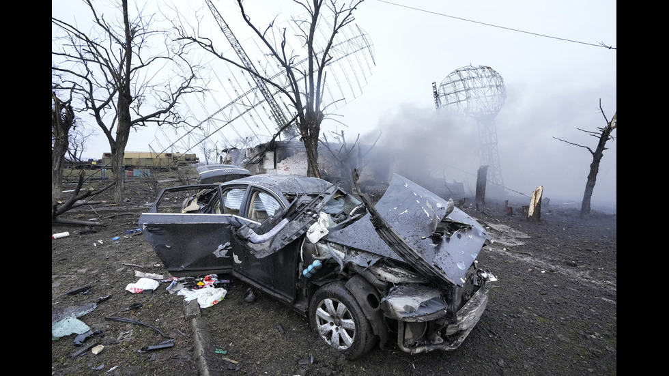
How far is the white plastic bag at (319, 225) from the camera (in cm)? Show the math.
Opposite edges: (329, 215), (310, 242)
True span ≈ 34.9 cm
Apparent span = √((329 - 310)² + (242 - 215)²) = 33 px
Focal length ≈ 280 px
Depth = focal length × true span / apparent span = 280 × 34.9 / 33 = 296.1 cm
